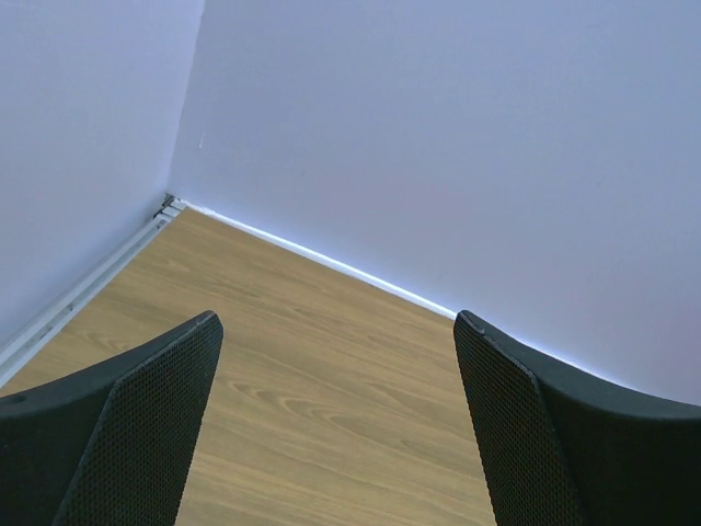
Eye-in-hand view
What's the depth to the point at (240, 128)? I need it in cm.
68.5
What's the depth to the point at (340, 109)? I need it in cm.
65.1
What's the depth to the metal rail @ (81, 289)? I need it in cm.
51.5
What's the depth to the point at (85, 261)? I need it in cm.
54.8
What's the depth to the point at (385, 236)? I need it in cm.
76.1
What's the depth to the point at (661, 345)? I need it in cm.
83.1
